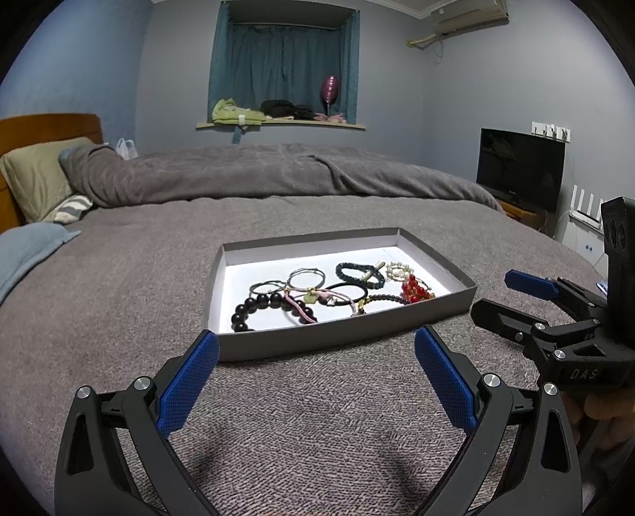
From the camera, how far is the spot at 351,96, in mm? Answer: 1993
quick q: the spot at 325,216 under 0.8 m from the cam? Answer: yes
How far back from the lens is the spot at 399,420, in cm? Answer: 13.8
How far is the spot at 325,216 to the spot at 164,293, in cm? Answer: 38.7
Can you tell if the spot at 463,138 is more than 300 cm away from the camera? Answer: no
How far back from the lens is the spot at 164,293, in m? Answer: 0.267
